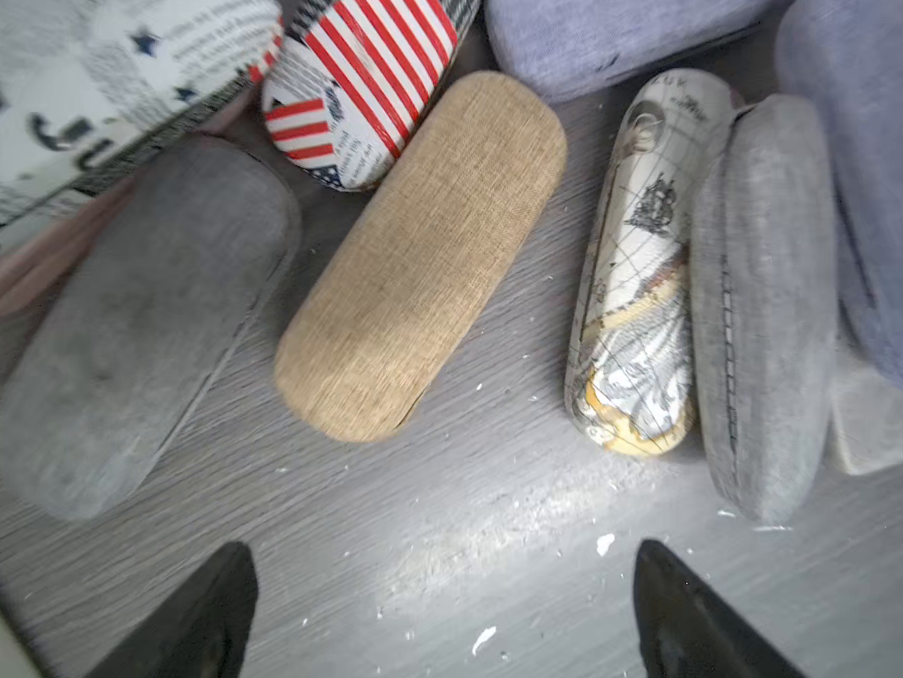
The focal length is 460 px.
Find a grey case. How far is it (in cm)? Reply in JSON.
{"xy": [145, 329], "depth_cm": 16.4}
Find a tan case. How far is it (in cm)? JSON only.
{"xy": [420, 256], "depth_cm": 17.7}
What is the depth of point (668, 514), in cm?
23.2
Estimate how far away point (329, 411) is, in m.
0.182
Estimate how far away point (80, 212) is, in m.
0.161
